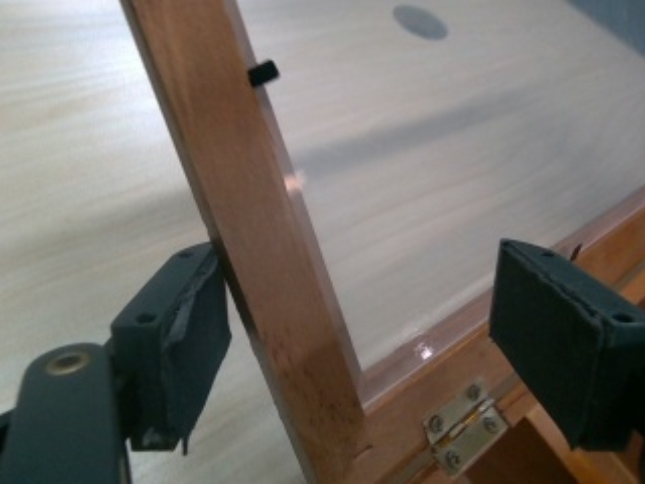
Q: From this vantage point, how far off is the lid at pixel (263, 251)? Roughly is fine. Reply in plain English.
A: The lid at pixel (263, 251) has a depth from the camera of 9 cm.
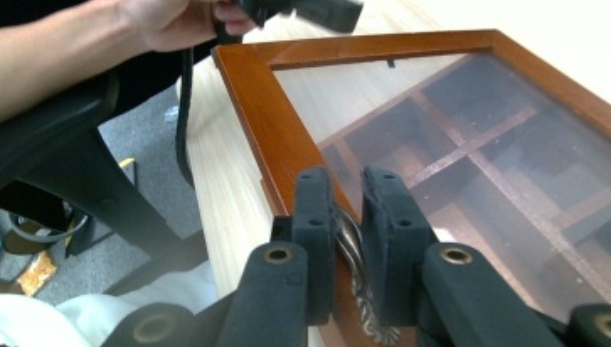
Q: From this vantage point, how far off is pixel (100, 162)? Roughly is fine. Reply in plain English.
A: Pixel (100, 162) has a depth from the camera of 45 cm.
